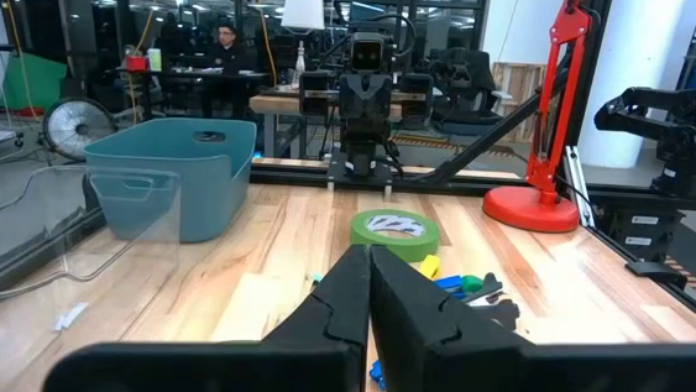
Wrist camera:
Depth-wise, which is further back, the spot at column 312, row 38 or the spot at column 540, row 339?
spot at column 312, row 38
How far off is the spot at column 619, row 76 from whoever took this picture? In metres, please.
3.79
So how far is the spot at column 414, row 273 from the spot at column 51, row 29? In metres, please.
5.69
What depth would a depth sensor at the camera report for the spot at column 51, row 29? In metres, please.
4.29
Work out how far the spot at column 610, row 281 is from the camera's viewpoint. In metres, please.
0.50
Does the spot at column 414, row 273 appear closer to the camera than the spot at column 150, row 52 in this picture?
Yes.
how far the spot at column 619, row 76 from the spot at column 312, row 38
In metres, please.
3.08
